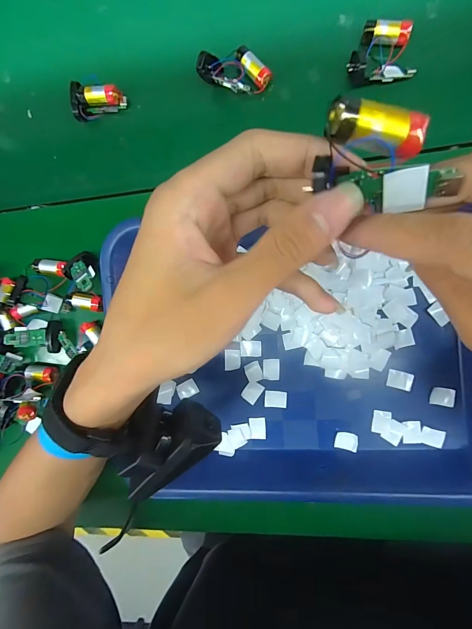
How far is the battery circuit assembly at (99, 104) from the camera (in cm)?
30.4
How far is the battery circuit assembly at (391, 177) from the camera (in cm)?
12.2
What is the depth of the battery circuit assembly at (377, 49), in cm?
26.6
